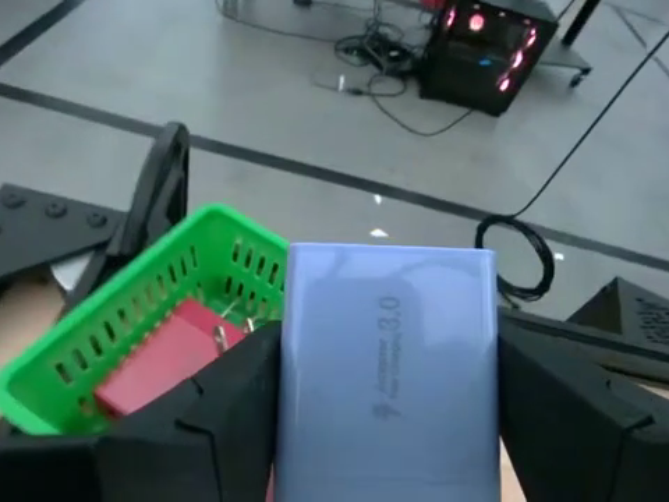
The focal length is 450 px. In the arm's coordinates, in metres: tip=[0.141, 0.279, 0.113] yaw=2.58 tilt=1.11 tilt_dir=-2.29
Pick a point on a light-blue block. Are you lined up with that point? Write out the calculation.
Light-blue block: pixel (389, 350)
Where the gripper would land if lowered vertically: (379, 334)
Offset right in the picture: about -0.005 m (measured in the arm's xy plane; from this camera angle, the point appears right of the landing spot)
Offset up in the picture: about -0.013 m
Picture right, in the arm's axes = (cos(yaw), sin(yaw)) = (cos(2.58), sin(2.58)) = (-0.846, 0.533)
Picture up, in the arm's axes = (-sin(yaw), cos(yaw)) = (-0.533, -0.846)
Move = offset right * picture right + offset up * picture up = -0.005 * (-0.846, 0.533) + (-0.013) * (-0.533, -0.846) = (0.011, 0.008) m
Target = tip + move = (0.141, 0.279) + (0.011, 0.008) = (0.152, 0.287) m
Length of the move = sqrt(0.011^2 + 0.008^2) = 0.014 m
Lined up (within 0.02 m)? 0.014 < 0.02, so yes
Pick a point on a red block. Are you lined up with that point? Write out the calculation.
Red block: pixel (160, 361)
Where the gripper would land if lowered vertically: (379, 334)
Offset right in the picture: about -0.057 m
Offset up in the picture: about 0.031 m (measured in the arm's xy plane; from this camera angle, the point appears below the landing spot)
Picture right, in the arm's axes = (cos(yaw), sin(yaw)) = (cos(2.58), sin(2.58)) = (-0.846, 0.533)
Picture up, in the arm's axes = (-sin(yaw), cos(yaw)) = (-0.533, -0.846)
Move = offset right * picture right + offset up * picture up = -0.057 * (-0.846, 0.533) + 0.031 * (-0.533, -0.846) = (0.032, -0.057) m
Target = tip + move = (0.141, 0.279) + (0.032, -0.057) = (0.173, 0.222) m
Length of the move = sqrt(0.032^2 + (-0.057)^2) = 0.065 m
Lined up (within 0.02 m)? 0.065 >= 0.02, so no
